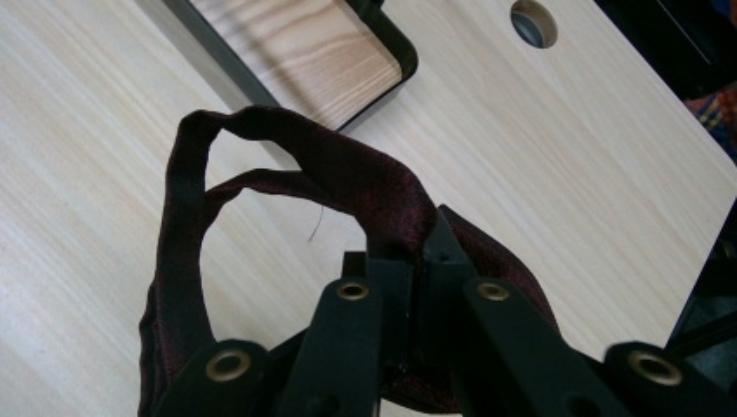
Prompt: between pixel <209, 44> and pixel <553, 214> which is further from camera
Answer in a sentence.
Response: Of pixel <209, 44> and pixel <553, 214>, the one sitting further away is pixel <553, 214>.

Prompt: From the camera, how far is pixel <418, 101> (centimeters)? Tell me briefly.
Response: The camera depth at pixel <418, 101> is 27.2 centimetres.

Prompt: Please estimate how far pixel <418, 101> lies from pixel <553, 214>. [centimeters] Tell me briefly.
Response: From pixel <418, 101> to pixel <553, 214> it is 13.3 centimetres.

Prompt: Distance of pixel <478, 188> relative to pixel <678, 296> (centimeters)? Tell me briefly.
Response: Pixel <678, 296> and pixel <478, 188> sit about 19.6 centimetres from each other.

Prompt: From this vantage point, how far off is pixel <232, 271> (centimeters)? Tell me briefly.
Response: The camera depth at pixel <232, 271> is 20.8 centimetres.

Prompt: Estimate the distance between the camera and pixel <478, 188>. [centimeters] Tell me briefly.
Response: The camera sees pixel <478, 188> at a depth of 27.0 centimetres.

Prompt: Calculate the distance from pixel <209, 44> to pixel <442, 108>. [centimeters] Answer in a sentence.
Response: Pixel <442, 108> lies at a distance from pixel <209, 44> of about 16.0 centimetres.

